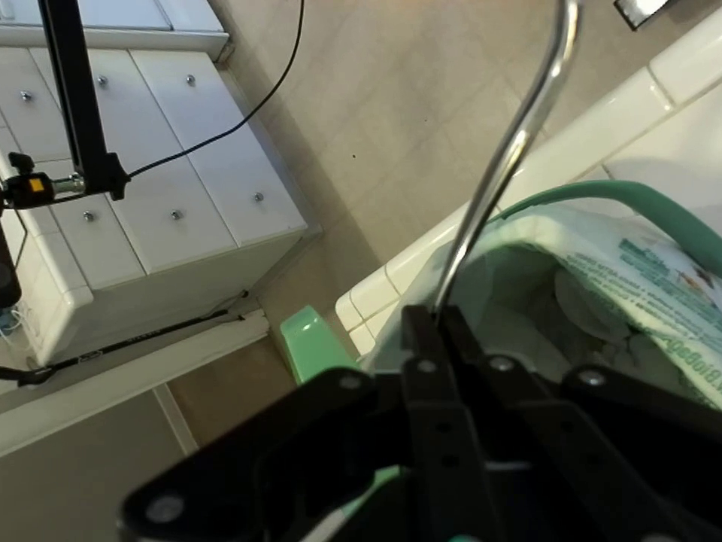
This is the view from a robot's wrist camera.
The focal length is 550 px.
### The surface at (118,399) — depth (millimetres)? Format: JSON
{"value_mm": 1850}

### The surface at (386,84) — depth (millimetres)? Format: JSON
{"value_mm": 1703}

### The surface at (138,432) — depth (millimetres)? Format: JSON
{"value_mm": 3002}

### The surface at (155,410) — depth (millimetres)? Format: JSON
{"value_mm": 3118}

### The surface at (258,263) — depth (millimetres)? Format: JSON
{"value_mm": 1996}

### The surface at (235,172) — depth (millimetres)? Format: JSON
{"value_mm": 1845}

